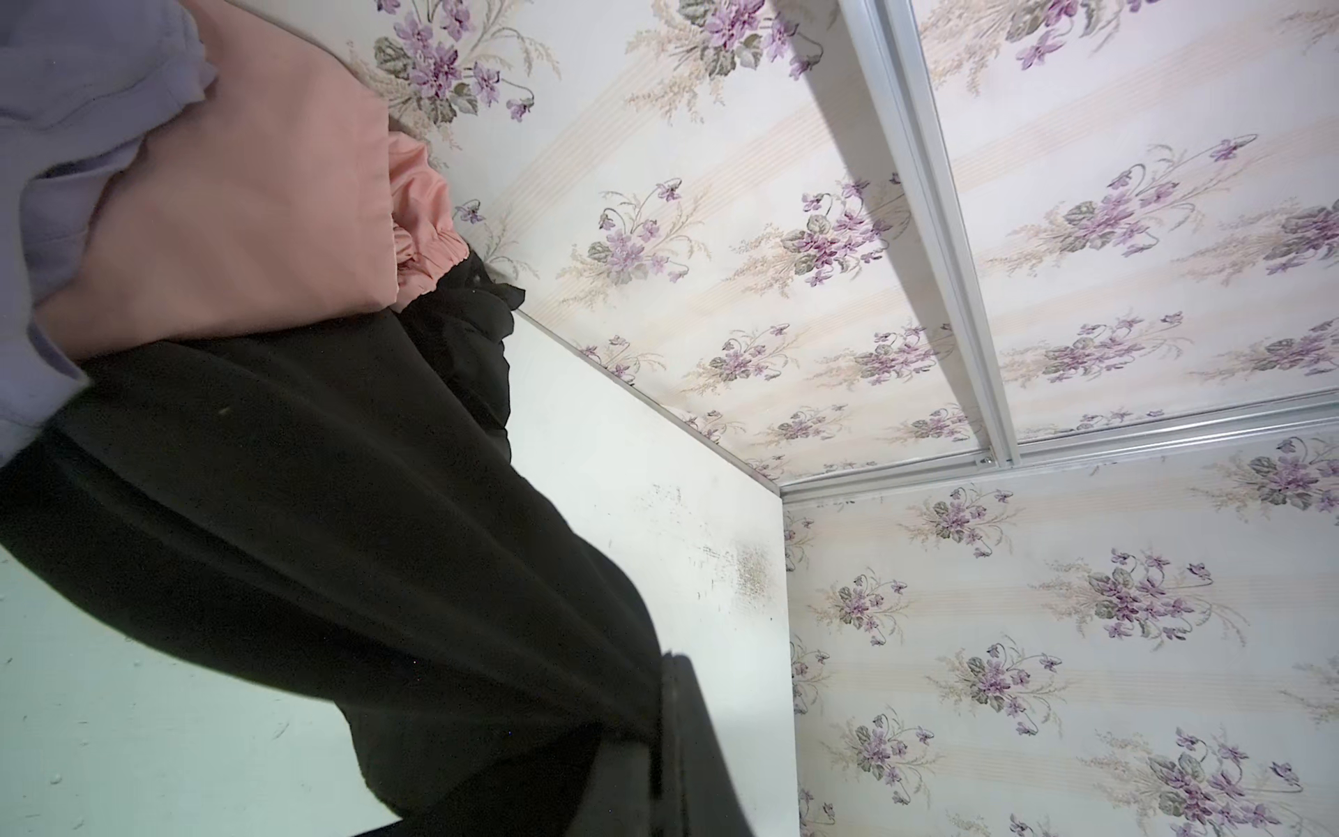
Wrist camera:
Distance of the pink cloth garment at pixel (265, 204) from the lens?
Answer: 26.1cm
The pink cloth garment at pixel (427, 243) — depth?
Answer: 35.0cm
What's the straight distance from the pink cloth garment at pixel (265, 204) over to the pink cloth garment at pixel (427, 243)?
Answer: 10.1cm
